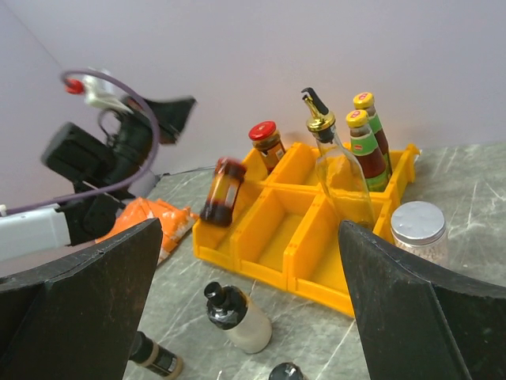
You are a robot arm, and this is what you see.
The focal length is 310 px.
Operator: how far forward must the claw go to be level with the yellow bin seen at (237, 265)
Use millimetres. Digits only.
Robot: 174
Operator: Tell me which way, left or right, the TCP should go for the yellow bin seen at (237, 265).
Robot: left
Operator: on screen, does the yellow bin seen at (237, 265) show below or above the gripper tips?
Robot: below
